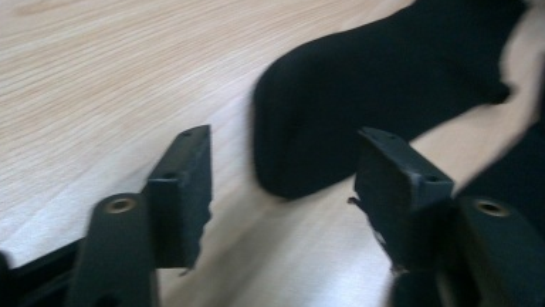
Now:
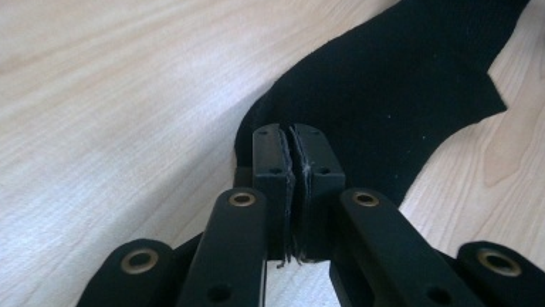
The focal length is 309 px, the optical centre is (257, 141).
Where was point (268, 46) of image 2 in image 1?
[291, 14]
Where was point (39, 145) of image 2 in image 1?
[56, 79]
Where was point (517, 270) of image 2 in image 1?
on the gripper
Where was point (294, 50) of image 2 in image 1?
[316, 20]
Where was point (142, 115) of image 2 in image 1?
[161, 63]
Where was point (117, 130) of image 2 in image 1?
[134, 73]
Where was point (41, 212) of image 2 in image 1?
[51, 139]
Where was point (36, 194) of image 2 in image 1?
[48, 122]
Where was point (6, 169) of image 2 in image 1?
[22, 97]
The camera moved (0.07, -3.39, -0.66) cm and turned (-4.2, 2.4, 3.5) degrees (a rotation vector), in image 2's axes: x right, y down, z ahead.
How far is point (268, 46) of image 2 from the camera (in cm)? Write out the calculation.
Match in image 1: (291, 14)
Lens distortion: small
Without the rotation = (291, 14) rotated by (4.2, -2.4, -3.5) degrees = (270, -14)
Disparity in y = -14 - 46 = -60 px
Pixels from centre = -14 - 141 = -155 px
Depth = (focal length × move down - pixels from centre × move ahead) / disparity = (309 × (-3.39) - (-155) × (-0.66)) / (-60) = (-1047.51 - 102.3) / (-60) = -1149.81 / (-60) = 19.2 cm
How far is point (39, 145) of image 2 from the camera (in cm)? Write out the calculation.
Match in image 1: (56, 79)
Lens distortion: small
Without the rotation = (56, 79) rotated by (4.2, -2.4, -3.5) degrees = (29, 66)
Disparity in y = 66 - 145 = -79 px
Pixels from centre = 66 - 141 = -75 px
Depth = (focal length × move down - pixels from centre × move ahead) / disparity = (309 × (-3.39) - (-75) × (-0.66)) / (-79) = (-1047.51 - 49.5) / (-79) = -1097.01 / (-79) = 13.9 cm
